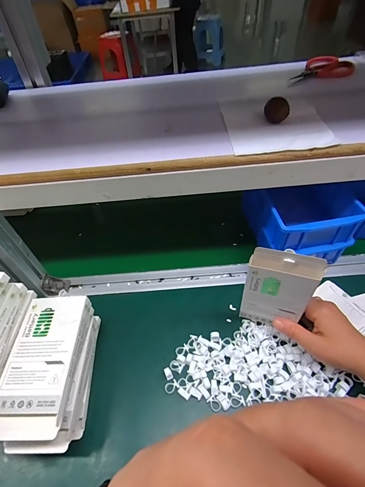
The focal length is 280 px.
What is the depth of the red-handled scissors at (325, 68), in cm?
51.1
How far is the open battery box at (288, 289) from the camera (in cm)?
35.0
